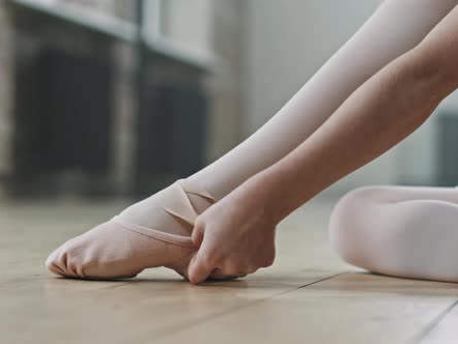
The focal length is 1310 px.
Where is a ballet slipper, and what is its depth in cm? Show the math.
Position in the image: (135, 239)
Edge pixels: (54, 273), (213, 202)
Apparent size = √((213 − 54)² + (273 − 202)²) = 174 px
True size ≈ 19.5 cm
Distance = focal length × true size / apparent size = 1310 × 19.5 / 174 = 146.8 cm
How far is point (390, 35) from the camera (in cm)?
148.4
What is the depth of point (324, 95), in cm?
147.7
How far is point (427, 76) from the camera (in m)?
1.358
